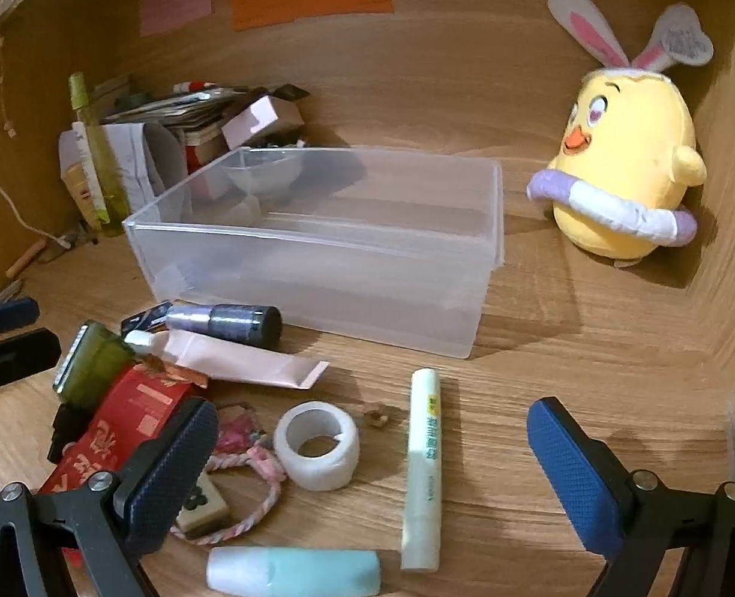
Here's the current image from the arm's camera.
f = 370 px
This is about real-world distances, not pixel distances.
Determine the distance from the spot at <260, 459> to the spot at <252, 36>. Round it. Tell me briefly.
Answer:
Close to 46 cm.
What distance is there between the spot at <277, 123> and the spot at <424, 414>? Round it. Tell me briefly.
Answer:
~34 cm
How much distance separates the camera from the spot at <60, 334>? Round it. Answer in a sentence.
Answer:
Its depth is about 25 cm.
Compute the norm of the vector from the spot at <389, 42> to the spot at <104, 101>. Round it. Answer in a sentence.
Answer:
My estimate is 40 cm.
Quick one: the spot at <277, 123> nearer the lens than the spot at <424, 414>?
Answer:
nope
